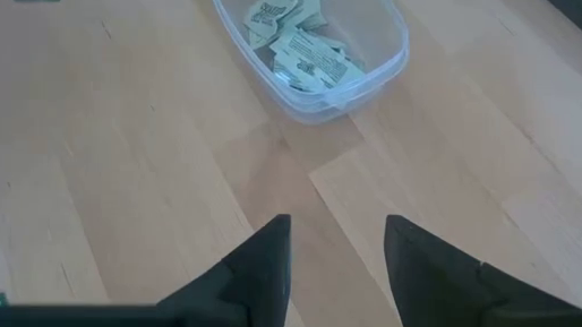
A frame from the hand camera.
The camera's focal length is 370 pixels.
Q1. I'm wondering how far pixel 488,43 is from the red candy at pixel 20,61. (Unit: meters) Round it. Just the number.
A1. Not in this picture

Q2. How far away does pixel 127,94 sit from the point where this was shot (meters)? Round it. Just the number.
A2. 0.27

Q3. Where in the image can you see the bin?
A3. 307,41

